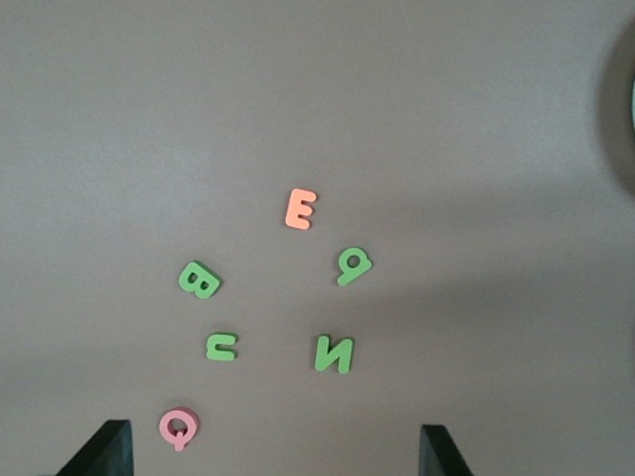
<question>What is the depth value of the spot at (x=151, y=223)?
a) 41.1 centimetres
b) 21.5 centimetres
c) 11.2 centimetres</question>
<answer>a) 41.1 centimetres</answer>
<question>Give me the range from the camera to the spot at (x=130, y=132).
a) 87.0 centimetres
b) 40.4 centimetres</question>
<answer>b) 40.4 centimetres</answer>
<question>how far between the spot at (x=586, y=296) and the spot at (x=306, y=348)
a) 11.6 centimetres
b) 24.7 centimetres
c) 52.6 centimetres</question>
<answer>b) 24.7 centimetres</answer>
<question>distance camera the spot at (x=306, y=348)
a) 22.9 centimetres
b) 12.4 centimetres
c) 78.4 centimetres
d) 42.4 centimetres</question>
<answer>d) 42.4 centimetres</answer>
